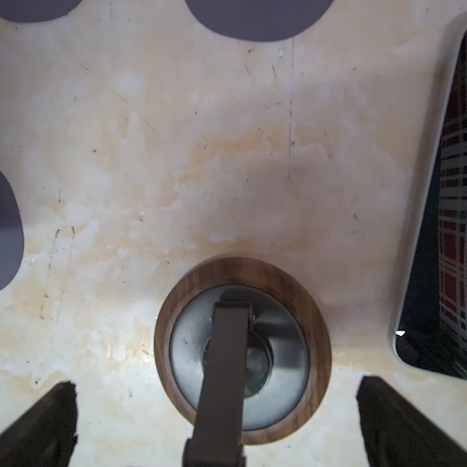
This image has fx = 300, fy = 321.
fingertip approach distance the wooden disc:
7.0 centimetres
the wooden disc left-right offset from the fingertips:
right by 0.7 centimetres
